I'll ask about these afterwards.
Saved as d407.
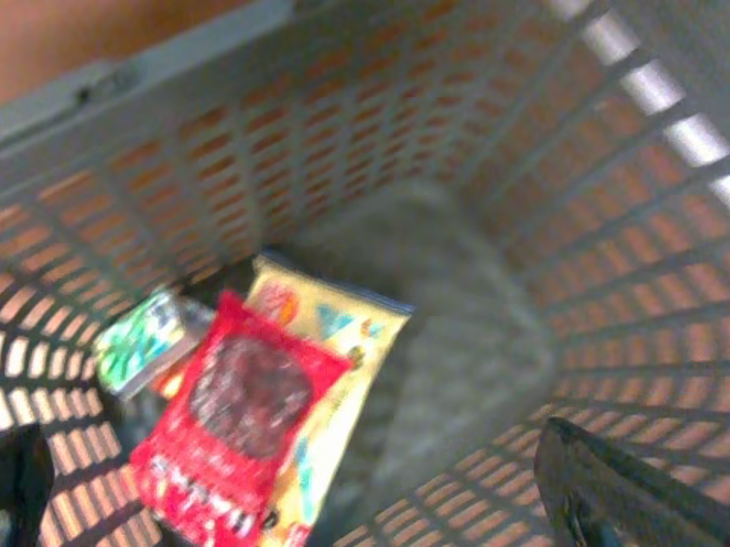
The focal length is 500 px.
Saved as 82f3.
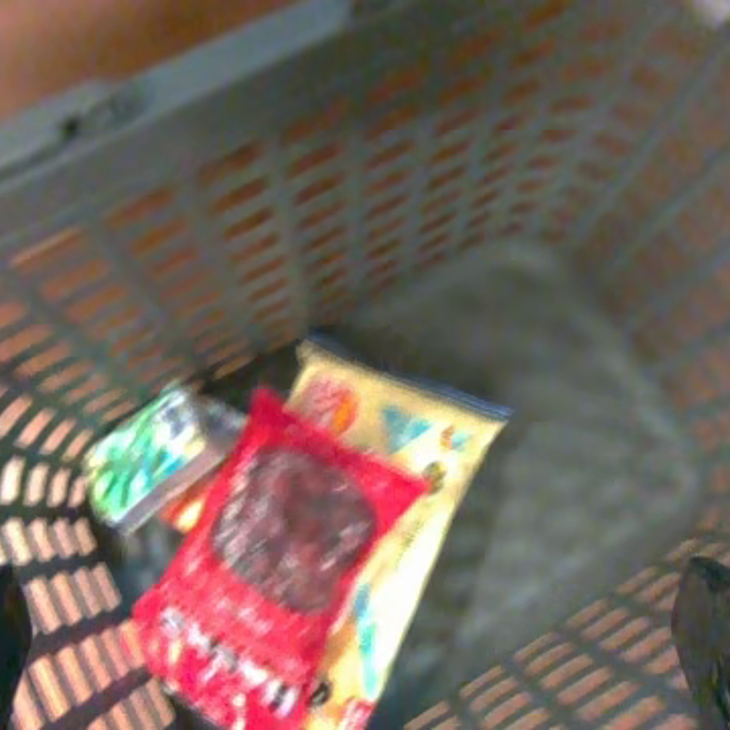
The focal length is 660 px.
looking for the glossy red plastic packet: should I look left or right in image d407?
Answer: left
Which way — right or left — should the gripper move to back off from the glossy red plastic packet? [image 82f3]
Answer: right
